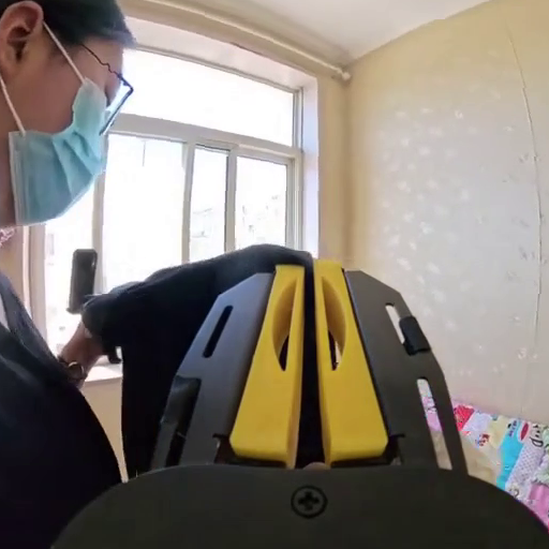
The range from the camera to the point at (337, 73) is 1987 millimeters.
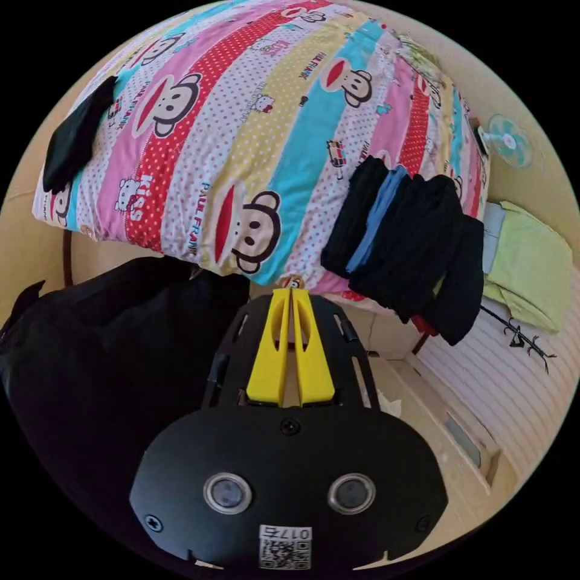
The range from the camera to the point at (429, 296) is 352 millimeters.
